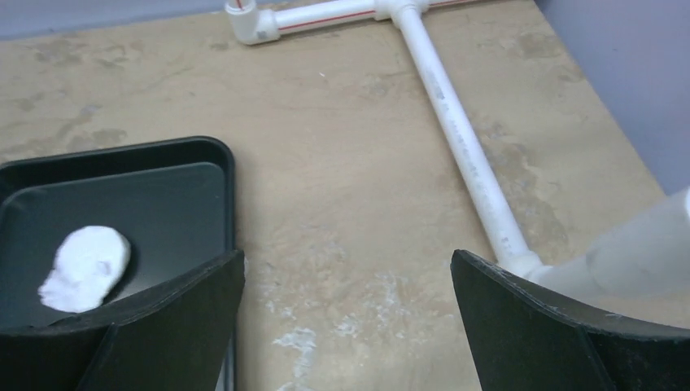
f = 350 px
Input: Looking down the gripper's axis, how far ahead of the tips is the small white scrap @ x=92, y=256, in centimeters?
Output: 8.5 centimeters along the approach axis.
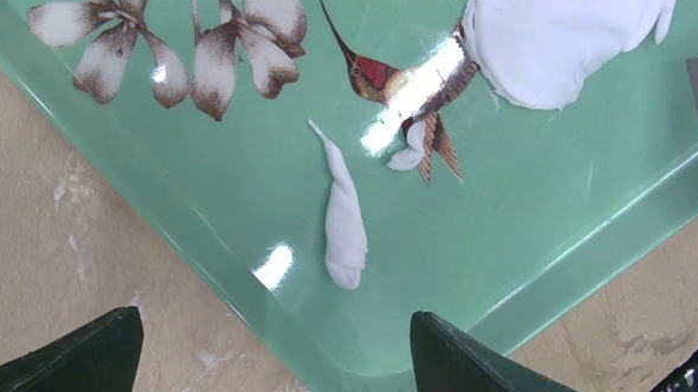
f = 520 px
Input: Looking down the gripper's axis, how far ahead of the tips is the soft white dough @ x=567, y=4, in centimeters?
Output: 10.1 centimeters along the approach axis.
